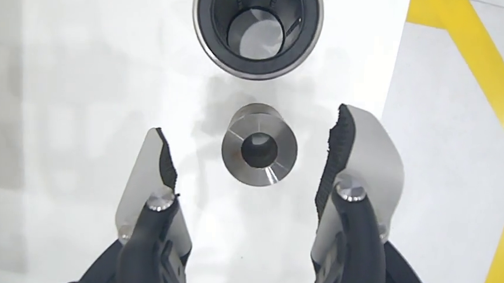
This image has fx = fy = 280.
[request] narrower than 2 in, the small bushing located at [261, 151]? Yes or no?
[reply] Yes
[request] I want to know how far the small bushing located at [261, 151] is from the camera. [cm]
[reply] About 14.1 cm
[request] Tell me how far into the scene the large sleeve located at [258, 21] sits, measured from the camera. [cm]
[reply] About 17.3 cm
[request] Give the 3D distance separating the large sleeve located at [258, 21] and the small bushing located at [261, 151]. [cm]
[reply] About 8.5 cm
